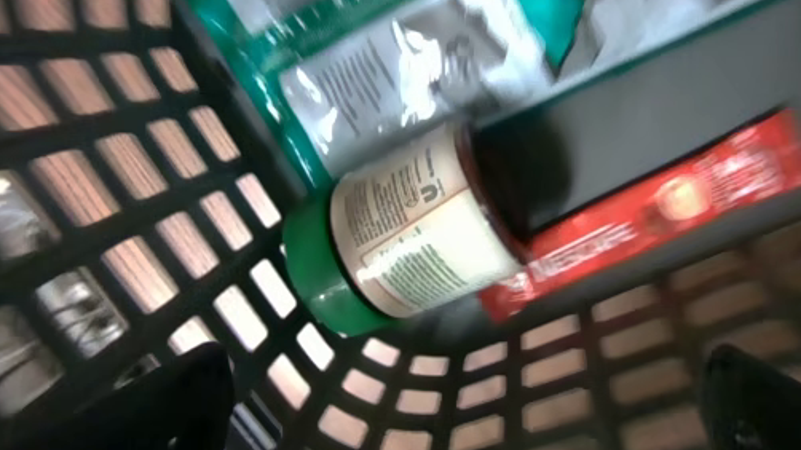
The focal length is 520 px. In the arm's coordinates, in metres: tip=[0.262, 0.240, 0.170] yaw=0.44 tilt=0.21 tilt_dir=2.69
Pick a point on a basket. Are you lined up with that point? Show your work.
Basket: at (122, 184)
Spot straight below the gripper: (491, 211)
Gap right in the image: about -0.128 m
Gap up in the image: about 0.008 m
Image right, in the arm's axes = (cos(yaw), sin(yaw)) = (cos(0.44), sin(0.44)) = (0.905, 0.426)
Image up, in the arm's axes = (-sin(yaw), cos(yaw)) = (-0.426, 0.905)
Move = gap right * image right + gap up * image up = -0.128 * (0.905, 0.426) + 0.008 * (-0.426, 0.905) = (-0.119, -0.047) m
Goal = tip + move = (0.262, 0.240) + (-0.119, -0.047) = (0.143, 0.193) m
Length of the move = sqrt((-0.119)^2 + (-0.047)^2) = 0.128 m
Lined up (within 0.02 m)? 0.128 >= 0.02, so no
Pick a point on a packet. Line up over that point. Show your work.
Packet: at (760, 165)
Spot straight below the gripper: (491, 211)
Gap right in the image: about 0.108 m
Gap up in the image: about 0.009 m
Image right, in the arm's axes = (cos(yaw), sin(yaw)) = (cos(0.44), sin(0.44)) = (0.905, 0.426)
Image up, in the arm's axes = (-sin(yaw), cos(yaw)) = (-0.426, 0.905)
Move = gap right * image right + gap up * image up = 0.108 * (0.905, 0.426) + 0.009 * (-0.426, 0.905) = (0.094, 0.054) m
Goal = tip + move = (0.262, 0.240) + (0.094, 0.054) = (0.356, 0.294) m
Length of the move = sqrt(0.094^2 + 0.054^2) = 0.108 m
Lined up to begin with (within 0.02 m)? 0.108 >= 0.02, so no
